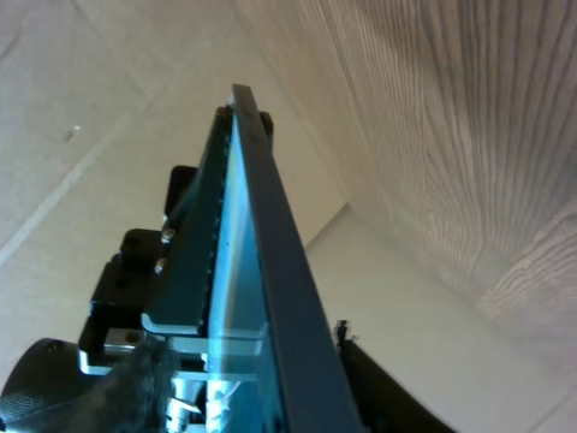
The real-world distance between the surface at (45,134) and the surface at (411,365) is approximately 0.888 m.
The surface at (411,365) has a depth from the camera of 0.939 m.
The distance between the lens and the surface at (45,134) is 0.378 m.
The image puts the surface at (190,236) at a depth of 0.136 m.
In this image, the depth of the surface at (174,256) is roughly 0.135 m.
distance from the surface at (174,256) to the surface at (51,29) is roughly 0.313 m
The surface at (521,314) is at a depth of 0.660 m.
Measured from the camera, the surface at (51,29) is 0.326 m away.
